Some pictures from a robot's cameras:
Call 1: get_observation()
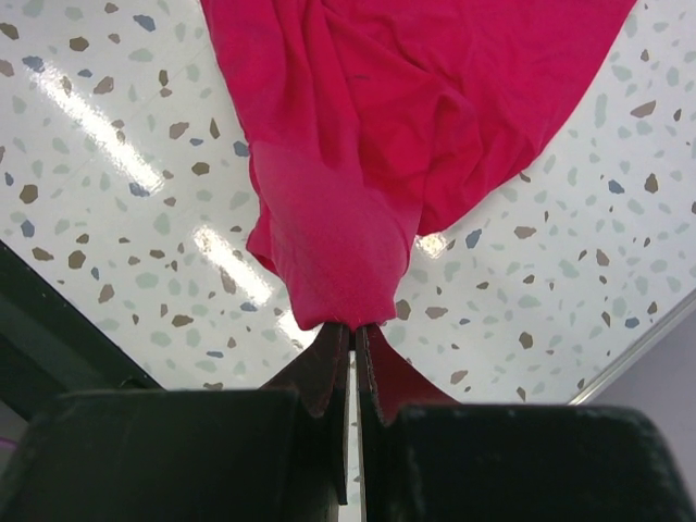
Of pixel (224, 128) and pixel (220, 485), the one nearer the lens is pixel (220, 485).
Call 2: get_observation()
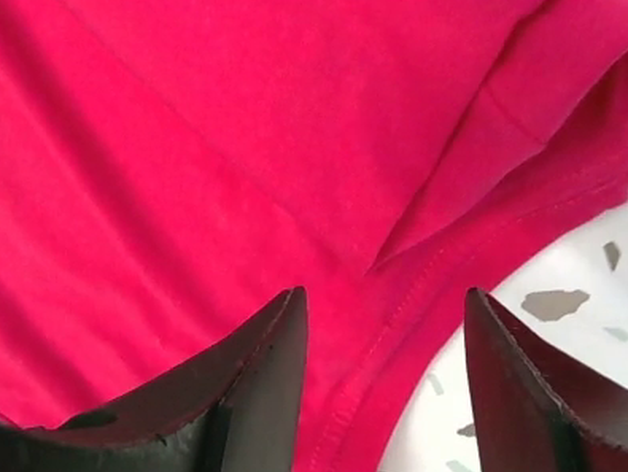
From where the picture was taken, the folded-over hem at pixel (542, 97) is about 16.2 centimeters away.
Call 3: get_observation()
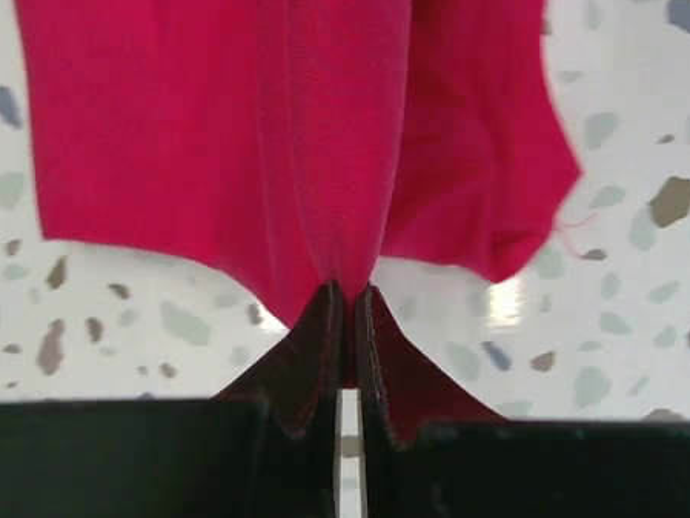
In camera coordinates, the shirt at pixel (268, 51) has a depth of 21.6 centimeters.
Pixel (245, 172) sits 24.4 centimeters from the camera.
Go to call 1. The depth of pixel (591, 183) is 42.6 centimeters.
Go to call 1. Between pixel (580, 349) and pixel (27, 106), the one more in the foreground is pixel (27, 106).
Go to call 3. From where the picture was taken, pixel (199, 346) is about 28.4 centimeters away.
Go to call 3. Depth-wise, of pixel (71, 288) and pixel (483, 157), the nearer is pixel (483, 157).
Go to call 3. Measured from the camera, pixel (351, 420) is 13.0 centimeters away.
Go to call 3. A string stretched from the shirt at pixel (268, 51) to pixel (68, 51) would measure 9.3 centimeters.
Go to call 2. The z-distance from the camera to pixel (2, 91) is 24.4 centimeters.
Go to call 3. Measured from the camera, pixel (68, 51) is 24.7 centimeters away.
